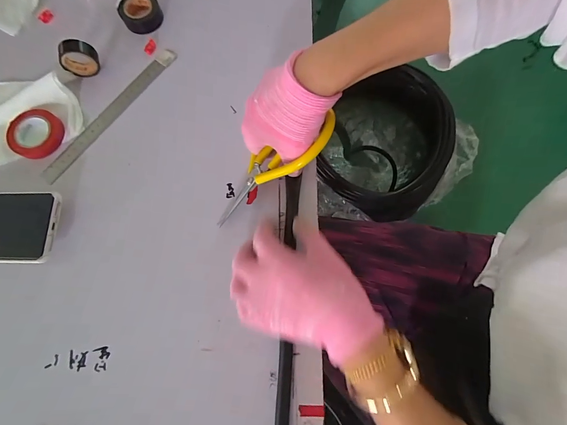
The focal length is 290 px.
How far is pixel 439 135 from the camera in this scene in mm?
904

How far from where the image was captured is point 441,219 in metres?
1.077

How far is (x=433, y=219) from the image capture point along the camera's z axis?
1.090 metres

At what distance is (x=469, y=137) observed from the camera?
3.524 ft

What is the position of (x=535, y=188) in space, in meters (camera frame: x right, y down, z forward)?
(0.818, -0.077, 0.932)

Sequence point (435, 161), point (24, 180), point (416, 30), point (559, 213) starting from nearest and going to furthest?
point (416, 30) < point (559, 213) < point (24, 180) < point (435, 161)

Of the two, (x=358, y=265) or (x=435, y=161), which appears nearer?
(x=358, y=265)

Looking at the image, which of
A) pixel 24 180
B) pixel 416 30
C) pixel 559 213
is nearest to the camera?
pixel 416 30

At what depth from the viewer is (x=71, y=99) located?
1.195ft

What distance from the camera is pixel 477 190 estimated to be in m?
1.025

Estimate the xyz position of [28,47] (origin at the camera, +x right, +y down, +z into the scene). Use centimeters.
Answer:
(-34.2, -22.2, 39.2)

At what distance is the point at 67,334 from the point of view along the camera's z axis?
0.422 m

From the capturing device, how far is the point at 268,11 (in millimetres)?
410

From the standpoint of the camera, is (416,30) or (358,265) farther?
(358,265)

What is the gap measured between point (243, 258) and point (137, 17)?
352 millimetres

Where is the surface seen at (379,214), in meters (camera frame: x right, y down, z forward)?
(0.317, 0.008, 0.950)

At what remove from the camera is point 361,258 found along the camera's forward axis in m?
0.390

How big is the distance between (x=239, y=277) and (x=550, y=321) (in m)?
0.255

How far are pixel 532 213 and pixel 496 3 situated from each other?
20.8 centimetres

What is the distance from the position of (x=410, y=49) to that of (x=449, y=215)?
99.1 cm

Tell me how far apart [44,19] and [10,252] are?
31.8 centimetres

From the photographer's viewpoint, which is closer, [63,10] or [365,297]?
[365,297]

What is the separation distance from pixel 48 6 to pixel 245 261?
0.453m
